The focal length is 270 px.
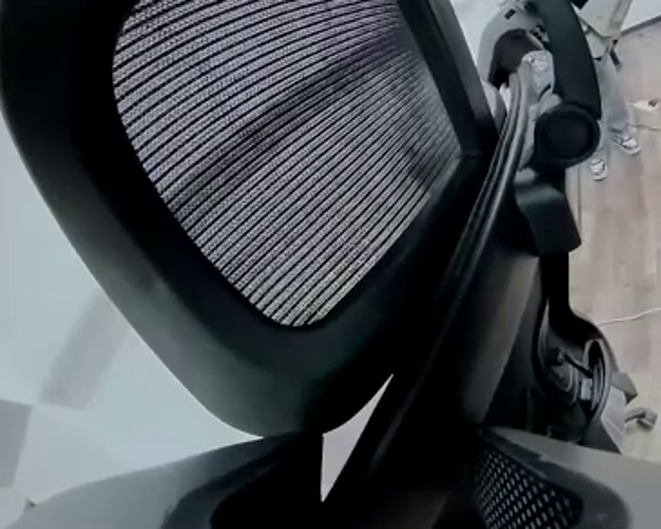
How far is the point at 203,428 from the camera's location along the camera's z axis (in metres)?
1.087

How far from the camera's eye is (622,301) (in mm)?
680

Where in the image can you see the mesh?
(277, 116)

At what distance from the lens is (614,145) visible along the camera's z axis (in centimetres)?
107.6

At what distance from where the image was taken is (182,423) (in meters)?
1.065

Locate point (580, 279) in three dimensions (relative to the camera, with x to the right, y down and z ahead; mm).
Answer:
(1095, 47, 891)

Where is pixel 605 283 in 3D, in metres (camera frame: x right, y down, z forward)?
(1.135, 0.055, 0.778)

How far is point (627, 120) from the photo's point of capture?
0.931 metres

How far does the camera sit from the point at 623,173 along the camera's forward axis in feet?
3.105

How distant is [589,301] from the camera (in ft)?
2.638

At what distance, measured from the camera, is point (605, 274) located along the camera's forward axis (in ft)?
2.617
